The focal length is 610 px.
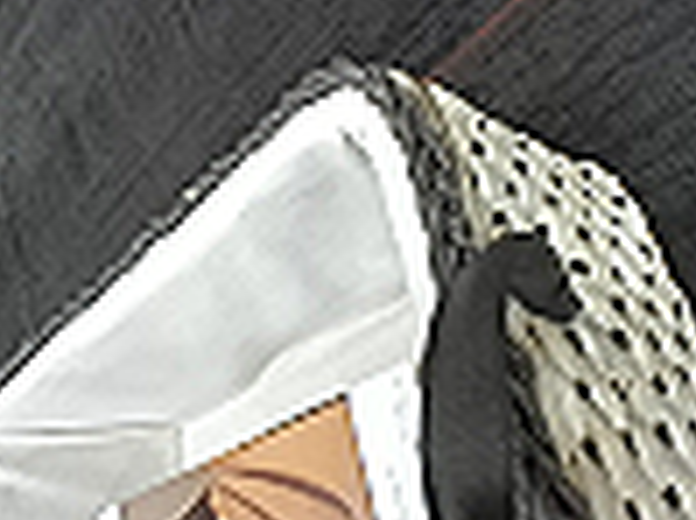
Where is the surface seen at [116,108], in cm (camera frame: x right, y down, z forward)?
(-24.6, -16.0, 65.7)

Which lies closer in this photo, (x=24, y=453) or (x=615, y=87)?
(x=615, y=87)

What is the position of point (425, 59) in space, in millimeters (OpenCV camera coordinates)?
(51, -131, 405)

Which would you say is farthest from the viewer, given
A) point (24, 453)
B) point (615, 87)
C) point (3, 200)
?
point (3, 200)

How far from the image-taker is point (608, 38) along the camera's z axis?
329 millimetres

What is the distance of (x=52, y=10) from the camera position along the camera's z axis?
2.486 feet

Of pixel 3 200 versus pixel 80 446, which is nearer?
pixel 80 446

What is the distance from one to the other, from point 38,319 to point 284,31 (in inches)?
20.18

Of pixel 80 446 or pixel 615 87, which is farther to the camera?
pixel 80 446

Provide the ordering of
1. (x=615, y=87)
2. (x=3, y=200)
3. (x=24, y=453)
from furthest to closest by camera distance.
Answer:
(x=3, y=200) > (x=24, y=453) > (x=615, y=87)

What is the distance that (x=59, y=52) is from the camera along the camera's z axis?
0.746 metres

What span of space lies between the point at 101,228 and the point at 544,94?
0.498 metres

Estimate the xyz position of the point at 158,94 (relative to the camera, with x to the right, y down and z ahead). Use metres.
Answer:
(-0.185, -0.161, 0.603)

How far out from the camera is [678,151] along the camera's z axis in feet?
0.999

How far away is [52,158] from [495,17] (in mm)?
585

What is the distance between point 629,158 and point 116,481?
38.5cm

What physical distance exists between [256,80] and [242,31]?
5.0 centimetres

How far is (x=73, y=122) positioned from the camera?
2.352 feet

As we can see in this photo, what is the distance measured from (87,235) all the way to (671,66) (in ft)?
1.961

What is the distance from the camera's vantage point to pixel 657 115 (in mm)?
311

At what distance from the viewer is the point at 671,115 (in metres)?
0.307

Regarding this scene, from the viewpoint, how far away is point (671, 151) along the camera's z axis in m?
0.306

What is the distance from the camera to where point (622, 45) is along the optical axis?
325 mm
